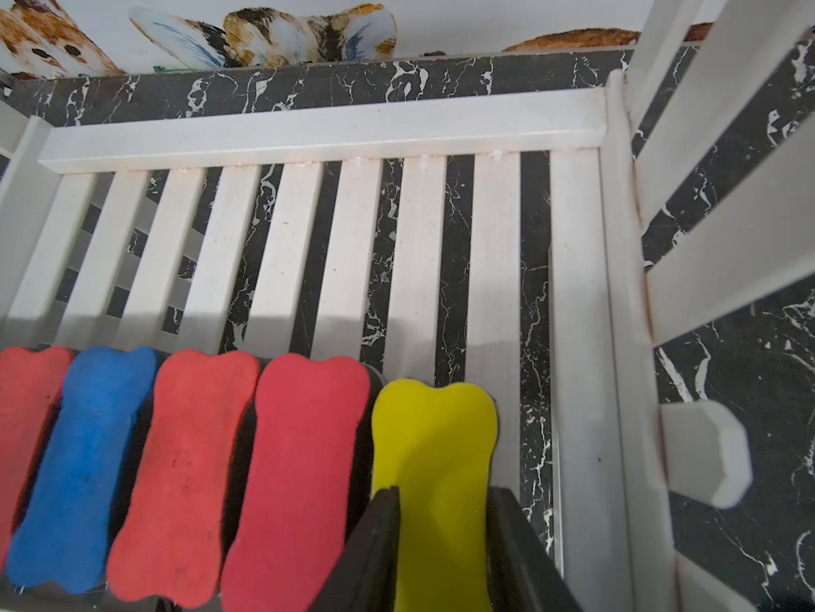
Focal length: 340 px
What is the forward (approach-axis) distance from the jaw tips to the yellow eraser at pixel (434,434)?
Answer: Around 0.011 meters forward.
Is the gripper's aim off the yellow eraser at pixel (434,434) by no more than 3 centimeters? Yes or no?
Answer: yes
